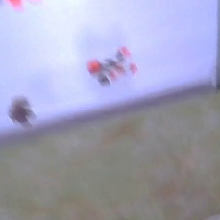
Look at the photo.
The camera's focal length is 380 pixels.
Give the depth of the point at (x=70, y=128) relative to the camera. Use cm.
52.0 centimeters.

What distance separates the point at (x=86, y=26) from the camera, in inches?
19.8 inches.

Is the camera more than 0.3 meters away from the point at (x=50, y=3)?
Yes.

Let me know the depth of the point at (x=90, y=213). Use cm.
37.8 centimeters.

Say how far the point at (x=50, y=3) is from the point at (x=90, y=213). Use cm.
25.9 centimeters.

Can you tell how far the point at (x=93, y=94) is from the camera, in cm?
55.0 centimeters.

